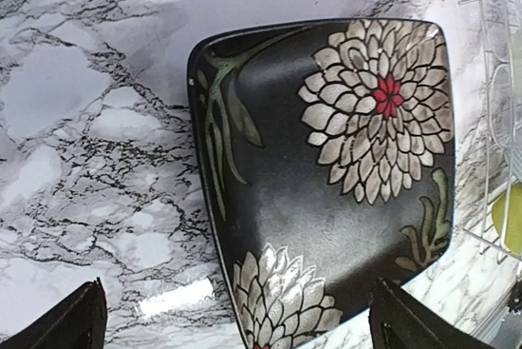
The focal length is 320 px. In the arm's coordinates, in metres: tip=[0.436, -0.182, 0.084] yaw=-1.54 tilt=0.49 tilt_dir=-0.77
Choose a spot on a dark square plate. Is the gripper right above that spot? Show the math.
Dark square plate: at (324, 119)
Going straight down, the gripper lands at: (185, 224)
Gap right in the picture ≈ 0.080 m
Gap up in the picture ≈ 0.054 m
Picture right, in the arm's axes = (cos(yaw), sin(yaw)) = (cos(-1.54), sin(-1.54)) = (0.031, -1.000)
Picture up, in the arm's axes = (-sin(yaw), cos(yaw)) = (1.000, 0.031)
Move = gap right × picture right + gap up × picture up = 0.080 × (0.031, -1.000) + 0.054 × (1.000, 0.031) = (0.056, -0.078) m
Goal = tip + move = (0.436, -0.182) + (0.056, -0.078) = (0.492, -0.260) m
Length of the move = √(0.056² + (-0.078)²) = 0.096 m
Lined up (within 0.02 m)? 0.096 ≥ 0.02, so no
